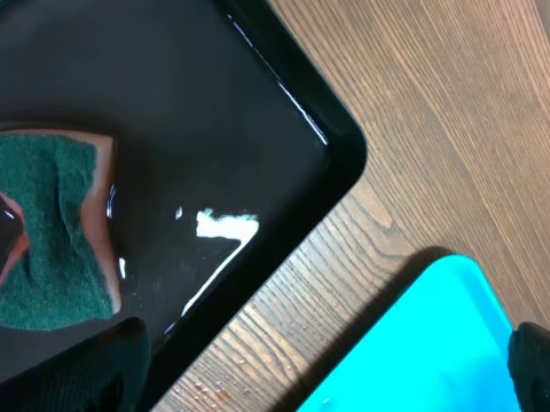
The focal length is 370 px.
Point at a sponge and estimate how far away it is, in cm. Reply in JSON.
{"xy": [45, 166], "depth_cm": 16.1}
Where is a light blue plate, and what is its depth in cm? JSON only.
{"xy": [424, 365], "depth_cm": 33.2}
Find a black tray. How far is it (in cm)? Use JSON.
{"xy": [185, 74], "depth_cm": 20.9}
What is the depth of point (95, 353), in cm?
7.4
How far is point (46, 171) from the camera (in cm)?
16.1
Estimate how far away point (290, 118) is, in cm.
24.2
